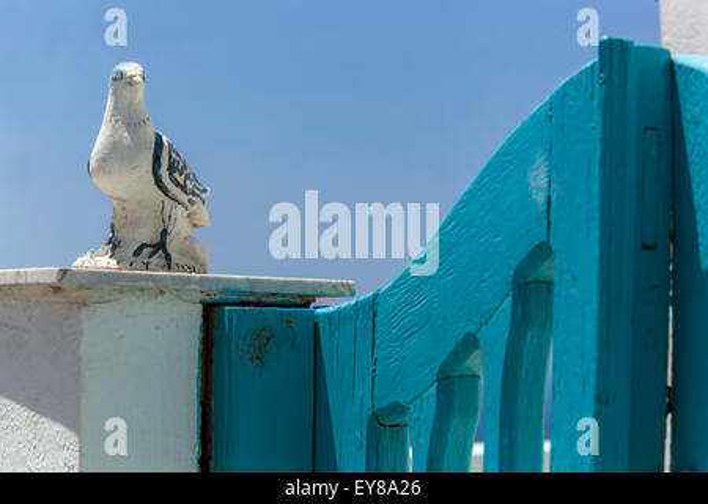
Compute the depth of the wooden slat seen at <614, 260> in camera coordinates.
(A) 3.10 m
(B) 1.63 m
B
Find the distance between the spot at <0, 295> and the camera.
(A) 1.46 m
(B) 2.27 m
B
What's the distance to the spot at <617, 148> from the camera position?
(A) 2.34 m
(B) 1.63 m
B
